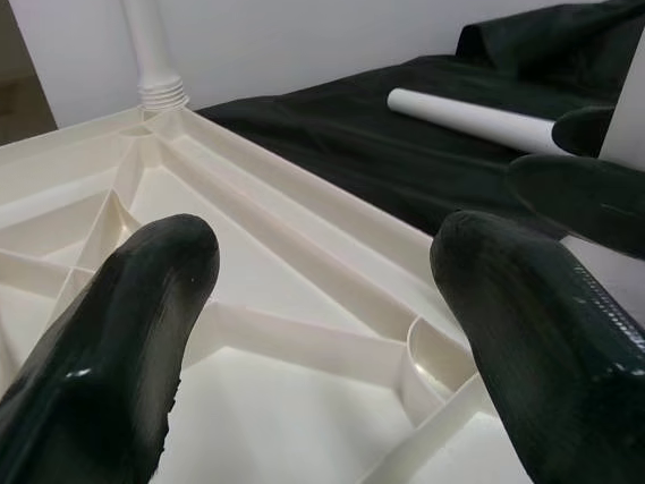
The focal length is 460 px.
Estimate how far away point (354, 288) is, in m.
0.285
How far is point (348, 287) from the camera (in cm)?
28.8
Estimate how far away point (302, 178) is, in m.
0.368
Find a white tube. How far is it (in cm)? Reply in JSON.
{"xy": [525, 133], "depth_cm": 42.3}
